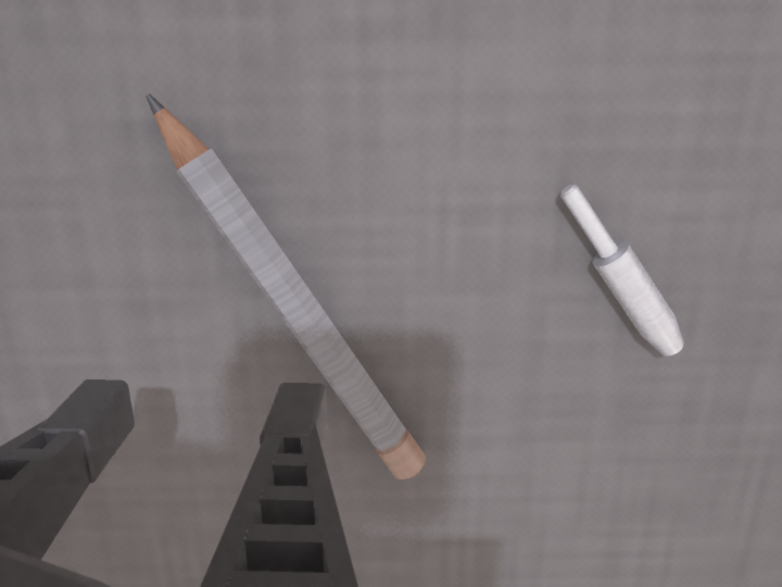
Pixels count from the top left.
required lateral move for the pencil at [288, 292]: right
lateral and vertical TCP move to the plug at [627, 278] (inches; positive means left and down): (-3.3, -0.6)
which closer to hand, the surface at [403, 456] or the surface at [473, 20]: surface at [403, 456]
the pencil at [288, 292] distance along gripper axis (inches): 1.1
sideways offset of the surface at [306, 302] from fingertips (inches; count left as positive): -0.6
